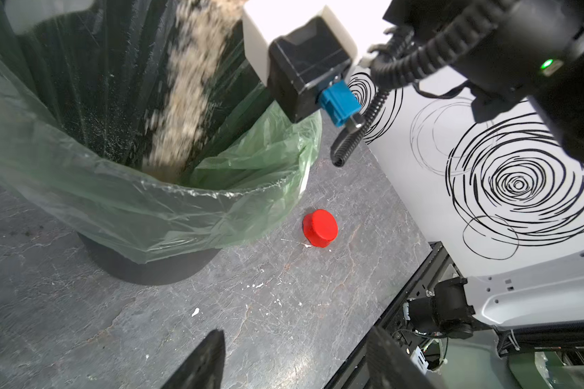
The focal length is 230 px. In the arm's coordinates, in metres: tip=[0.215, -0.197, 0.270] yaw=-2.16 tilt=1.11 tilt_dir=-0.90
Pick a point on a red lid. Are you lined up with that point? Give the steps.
Red lid: at (319, 223)
Where the gripper would land if lowered straight down: (182, 350)
Offset right in the picture ≈ 0.199 m
Offset up in the picture ≈ 0.205 m
Picture right, in the arm's axes = (cos(yaw), sin(yaw)) = (cos(-2.16), sin(-2.16)) = (-0.556, -0.831)
Picture up, in the arm's axes = (-sin(yaw), cos(yaw)) = (0.831, -0.556)
Move = offset right × picture right + offset up × picture up = 0.199 × (-0.556, -0.831) + 0.205 × (0.831, -0.556) = (0.060, -0.279) m
Target = tip + move = (0.215, -0.197) + (0.060, -0.279) = (0.275, -0.476) m
Distance to move = √(0.060² + (-0.279)²) = 0.285 m
Lined up (within 0.02 m)? 0.285 ≥ 0.02, so no
